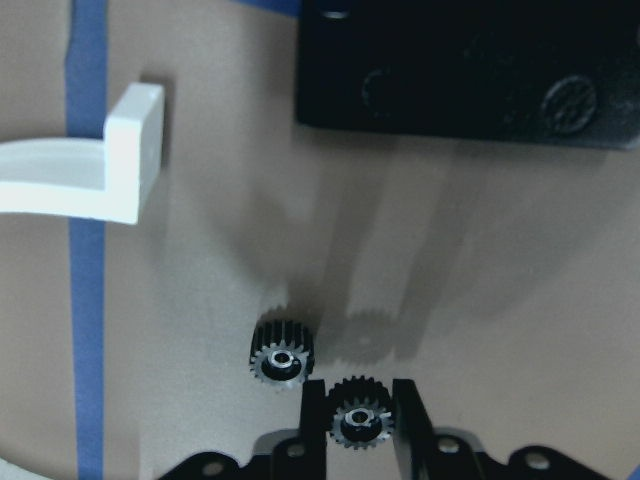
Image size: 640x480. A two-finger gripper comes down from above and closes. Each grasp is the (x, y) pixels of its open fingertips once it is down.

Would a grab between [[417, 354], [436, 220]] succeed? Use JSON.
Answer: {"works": false, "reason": "misses"}

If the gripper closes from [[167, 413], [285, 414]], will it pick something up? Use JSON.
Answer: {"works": false, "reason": "misses"}

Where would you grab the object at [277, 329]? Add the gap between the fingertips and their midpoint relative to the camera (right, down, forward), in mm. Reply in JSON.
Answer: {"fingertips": [[218, 346], [346, 346]], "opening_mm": 43, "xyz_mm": [-13, 35, 157]}

